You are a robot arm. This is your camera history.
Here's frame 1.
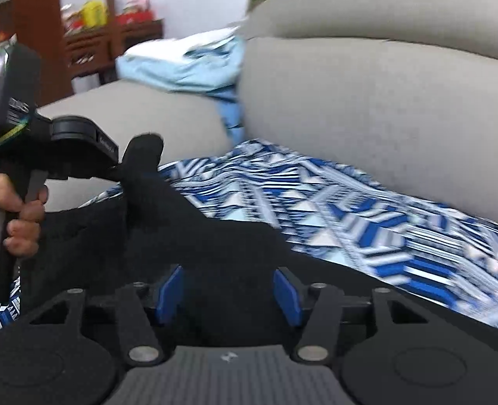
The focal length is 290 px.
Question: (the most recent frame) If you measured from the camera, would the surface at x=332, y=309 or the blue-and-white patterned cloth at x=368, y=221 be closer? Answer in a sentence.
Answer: Of the surface at x=332, y=309 and the blue-and-white patterned cloth at x=368, y=221, nearest the camera position is the surface at x=332, y=309.

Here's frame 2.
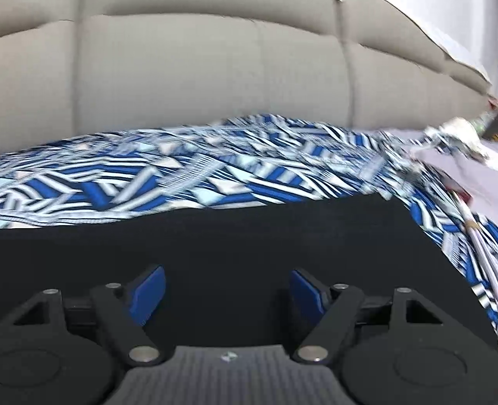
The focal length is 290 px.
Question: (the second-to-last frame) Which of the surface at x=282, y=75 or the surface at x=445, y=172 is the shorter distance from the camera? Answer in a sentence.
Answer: The nearer to the camera, of the surface at x=282, y=75 and the surface at x=445, y=172, is the surface at x=445, y=172.

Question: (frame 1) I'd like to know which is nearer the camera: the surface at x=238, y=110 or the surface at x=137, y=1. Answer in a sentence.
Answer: Comparing how far the surface at x=238, y=110 and the surface at x=137, y=1 are from the camera, the nearer is the surface at x=238, y=110.

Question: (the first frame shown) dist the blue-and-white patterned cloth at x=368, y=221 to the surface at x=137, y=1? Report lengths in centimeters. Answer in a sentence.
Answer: Taking depth into account, the blue-and-white patterned cloth at x=368, y=221 and the surface at x=137, y=1 are 145.6cm apart.

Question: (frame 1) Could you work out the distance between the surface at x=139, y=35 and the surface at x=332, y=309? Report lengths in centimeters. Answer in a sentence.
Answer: The 3D distance between the surface at x=139, y=35 and the surface at x=332, y=309 comes to 142.6cm.

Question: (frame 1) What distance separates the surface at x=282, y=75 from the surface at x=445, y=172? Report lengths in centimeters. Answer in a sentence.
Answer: In the real scene, the surface at x=282, y=75 and the surface at x=445, y=172 are separated by 34.1cm, point to point.

